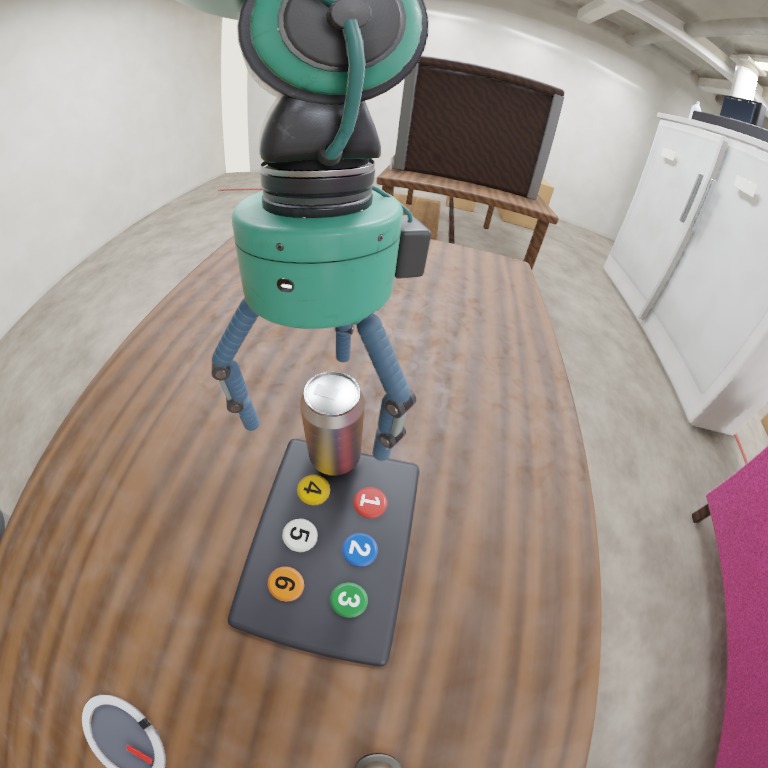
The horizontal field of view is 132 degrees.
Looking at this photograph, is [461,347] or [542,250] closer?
[461,347]

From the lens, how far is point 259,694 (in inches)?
8.64

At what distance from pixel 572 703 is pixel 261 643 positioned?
0.370 metres

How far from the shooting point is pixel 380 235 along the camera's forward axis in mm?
155

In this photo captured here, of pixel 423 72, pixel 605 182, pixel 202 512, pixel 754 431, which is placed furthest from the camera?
pixel 605 182

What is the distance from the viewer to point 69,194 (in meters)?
1.793

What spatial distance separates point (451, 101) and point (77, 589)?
2.064 metres

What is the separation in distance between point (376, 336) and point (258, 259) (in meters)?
0.082

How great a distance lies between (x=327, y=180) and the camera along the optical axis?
0.442 feet

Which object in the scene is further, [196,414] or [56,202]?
[56,202]

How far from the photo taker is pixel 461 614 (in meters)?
0.303

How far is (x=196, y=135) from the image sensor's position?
324.5 cm

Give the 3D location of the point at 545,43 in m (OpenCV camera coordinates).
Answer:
(2.018, -4.255, 2.202)

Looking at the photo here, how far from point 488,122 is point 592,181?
3.645m

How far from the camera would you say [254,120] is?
3590 mm

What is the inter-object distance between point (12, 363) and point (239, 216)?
2919 mm

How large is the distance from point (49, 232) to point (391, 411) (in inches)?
148.35

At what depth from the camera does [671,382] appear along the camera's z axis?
1.803 metres

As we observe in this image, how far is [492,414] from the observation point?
0.499 m

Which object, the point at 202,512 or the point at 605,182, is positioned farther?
the point at 605,182

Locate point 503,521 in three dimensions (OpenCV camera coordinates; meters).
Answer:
(0.153, 0.177, 0.383)

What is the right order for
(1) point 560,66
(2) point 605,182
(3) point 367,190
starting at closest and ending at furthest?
(3) point 367,190, (1) point 560,66, (2) point 605,182

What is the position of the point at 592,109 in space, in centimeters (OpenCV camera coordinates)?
(275.7, -363.0, 269.6)
